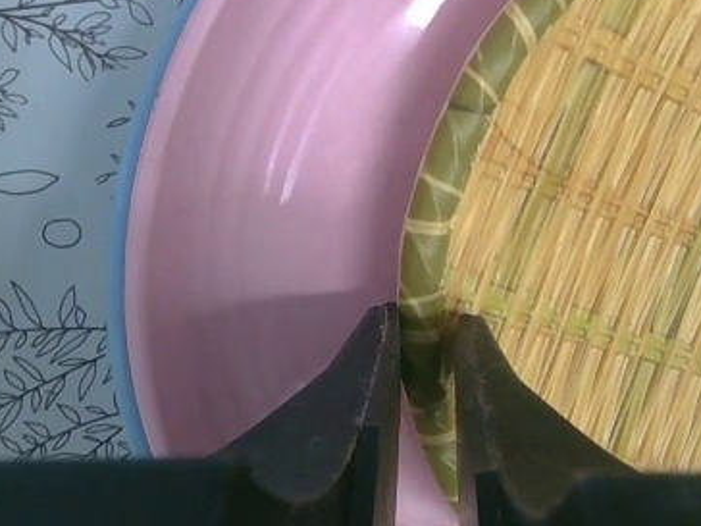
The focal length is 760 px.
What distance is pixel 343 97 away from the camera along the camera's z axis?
133 mm

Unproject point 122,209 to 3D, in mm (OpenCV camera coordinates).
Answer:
(-38, -9, 131)

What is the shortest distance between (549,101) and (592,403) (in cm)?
6.7

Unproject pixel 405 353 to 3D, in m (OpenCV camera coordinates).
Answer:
(0.011, 0.017, 0.142)

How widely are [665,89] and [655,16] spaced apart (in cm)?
1.5

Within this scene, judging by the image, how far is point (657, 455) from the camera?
0.554 ft

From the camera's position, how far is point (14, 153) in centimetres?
13.8

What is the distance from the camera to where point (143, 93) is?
13.9cm

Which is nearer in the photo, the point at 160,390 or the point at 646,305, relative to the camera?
the point at 160,390

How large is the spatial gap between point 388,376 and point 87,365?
6.9 centimetres

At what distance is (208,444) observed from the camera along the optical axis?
0.145 metres

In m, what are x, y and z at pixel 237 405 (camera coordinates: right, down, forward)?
(-0.021, 0.027, 0.147)

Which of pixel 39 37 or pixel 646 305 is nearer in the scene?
pixel 39 37

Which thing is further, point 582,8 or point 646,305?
point 646,305

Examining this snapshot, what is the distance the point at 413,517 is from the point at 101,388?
0.228ft

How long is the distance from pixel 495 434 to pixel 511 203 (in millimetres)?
68

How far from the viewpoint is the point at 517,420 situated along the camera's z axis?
89 millimetres

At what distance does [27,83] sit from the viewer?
13.6 centimetres

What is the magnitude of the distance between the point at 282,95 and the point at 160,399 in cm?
5.7

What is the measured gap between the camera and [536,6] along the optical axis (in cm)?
12.8

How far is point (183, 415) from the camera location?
14.0cm
